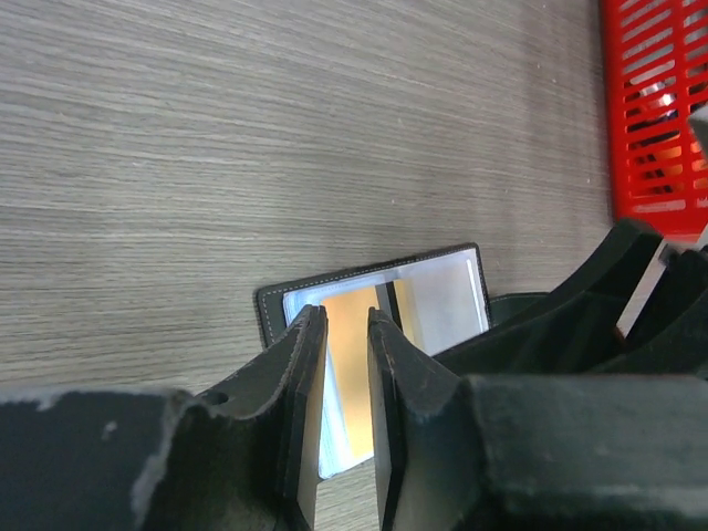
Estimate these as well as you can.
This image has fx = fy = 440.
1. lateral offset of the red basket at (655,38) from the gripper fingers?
right by 0.263 m
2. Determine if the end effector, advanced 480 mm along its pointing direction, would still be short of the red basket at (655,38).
no
